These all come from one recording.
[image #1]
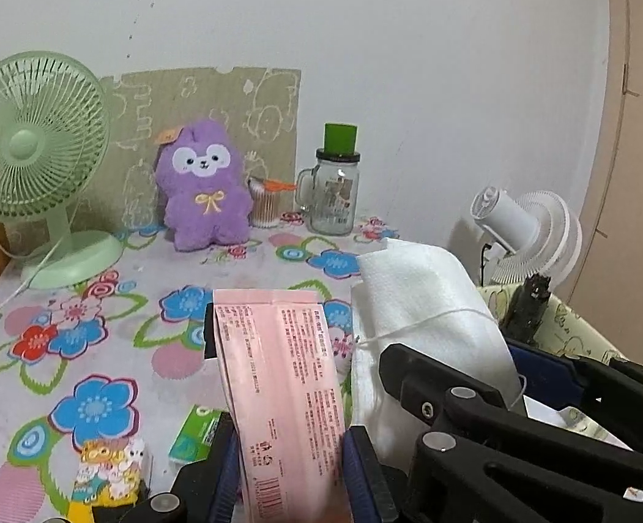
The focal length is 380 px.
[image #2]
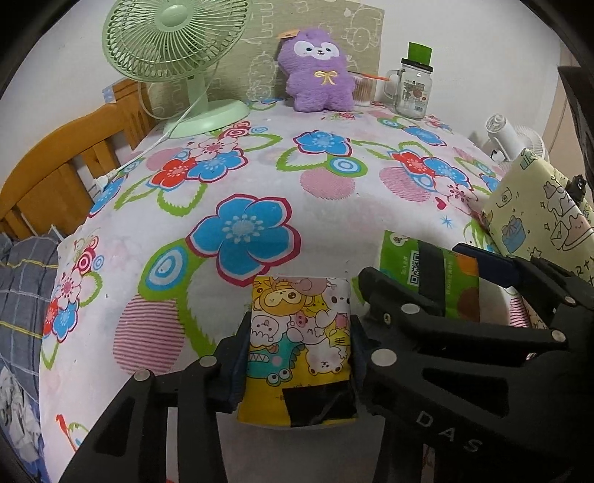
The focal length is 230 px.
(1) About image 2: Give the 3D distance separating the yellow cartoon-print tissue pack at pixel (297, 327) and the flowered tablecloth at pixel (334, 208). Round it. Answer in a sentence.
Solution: The distance is about 12 cm.
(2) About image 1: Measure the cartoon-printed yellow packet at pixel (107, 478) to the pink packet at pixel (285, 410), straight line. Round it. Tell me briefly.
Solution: 17 cm or so.
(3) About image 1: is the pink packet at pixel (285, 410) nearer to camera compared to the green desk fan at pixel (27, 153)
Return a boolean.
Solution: True
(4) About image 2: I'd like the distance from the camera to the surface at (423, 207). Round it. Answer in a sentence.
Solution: Its depth is about 19 cm.
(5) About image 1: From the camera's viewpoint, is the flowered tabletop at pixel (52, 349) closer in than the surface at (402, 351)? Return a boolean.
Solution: False
